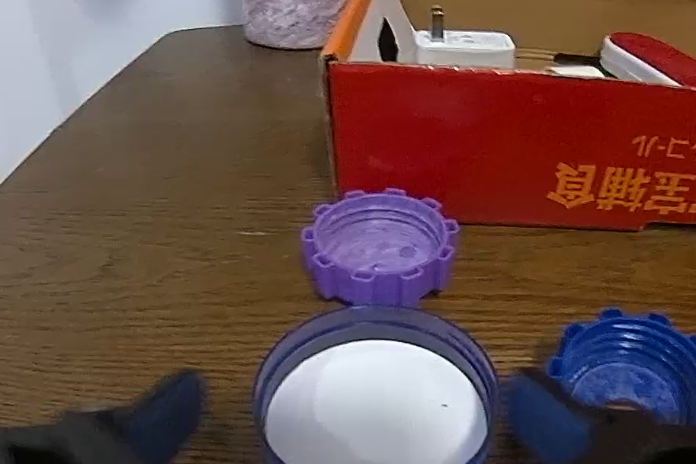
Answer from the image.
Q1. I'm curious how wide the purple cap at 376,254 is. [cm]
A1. ~5.3 cm

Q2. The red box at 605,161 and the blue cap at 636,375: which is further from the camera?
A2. the red box

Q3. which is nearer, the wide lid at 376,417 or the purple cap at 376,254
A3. the wide lid

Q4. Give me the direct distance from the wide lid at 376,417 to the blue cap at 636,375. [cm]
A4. ~7.7 cm

